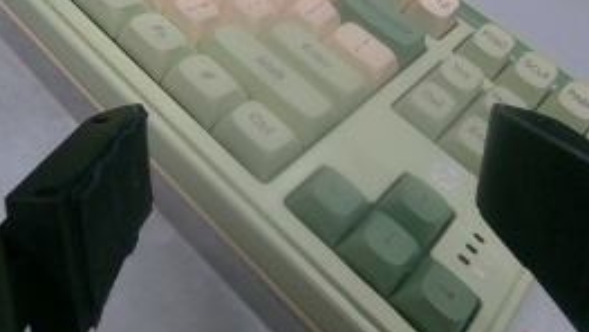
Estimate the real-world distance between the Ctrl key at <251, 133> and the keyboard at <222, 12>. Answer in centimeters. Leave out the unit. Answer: 5.8
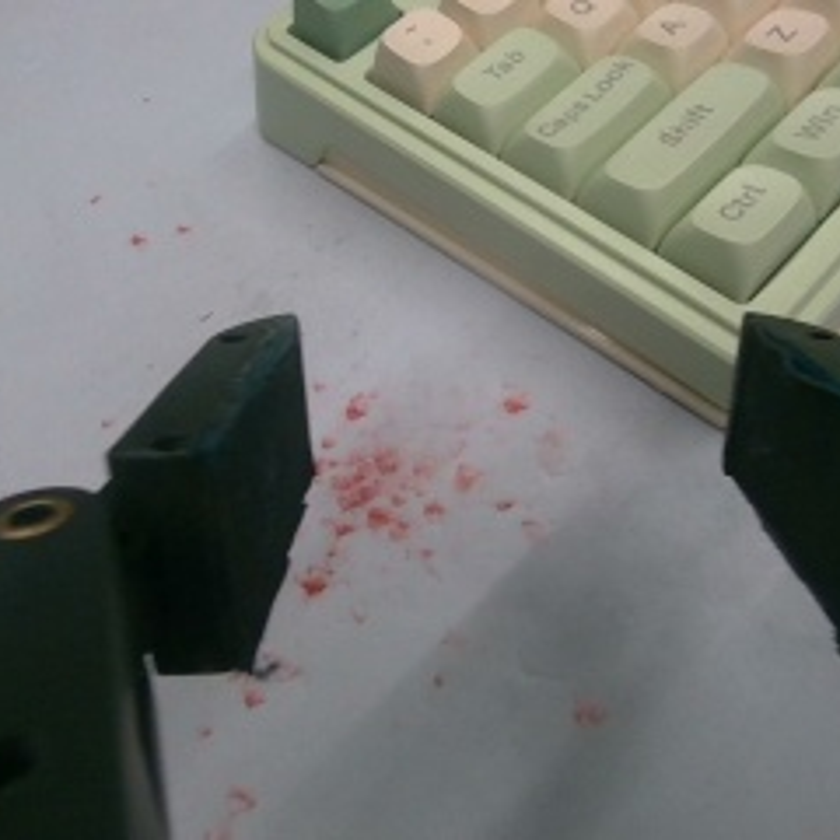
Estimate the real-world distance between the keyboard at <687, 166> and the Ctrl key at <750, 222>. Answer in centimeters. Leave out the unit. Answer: 1.6
